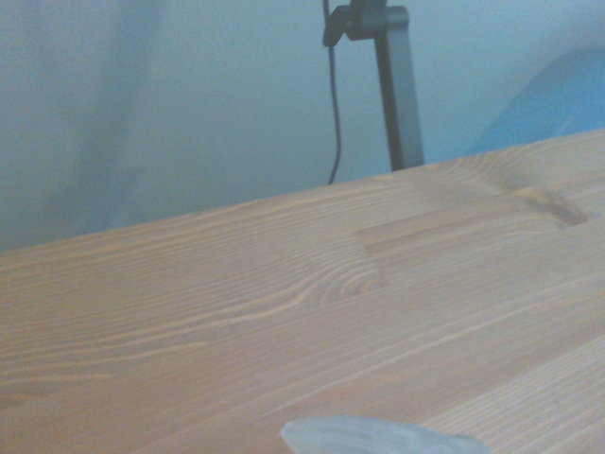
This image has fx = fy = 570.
The actual distance between the surface at (275, 244) and the surface at (493, 234) is close to 0.16 meters.
Measured from the camera, the farther of the surface at (526, 437) and the surface at (527, 145) is the surface at (527, 145).
The nearer to the camera, of the surface at (575, 145) and the surface at (319, 130), is the surface at (575, 145).
Relative to the camera, the surface at (493, 234) sits at a depth of 0.39 meters.
The camera is separated from the surface at (275, 244) by 0.34 meters.
Seen from the camera, the surface at (301, 326) lies at a depth of 0.31 meters.
